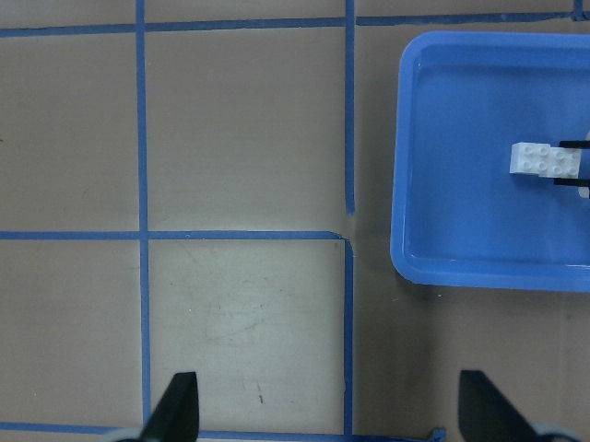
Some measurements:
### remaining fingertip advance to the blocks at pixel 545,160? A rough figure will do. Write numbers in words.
Thirty centimetres.

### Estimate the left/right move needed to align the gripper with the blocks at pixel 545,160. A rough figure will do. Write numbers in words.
Twenty-five centimetres right.

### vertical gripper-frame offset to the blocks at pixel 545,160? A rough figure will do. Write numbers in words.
Nine centimetres up.

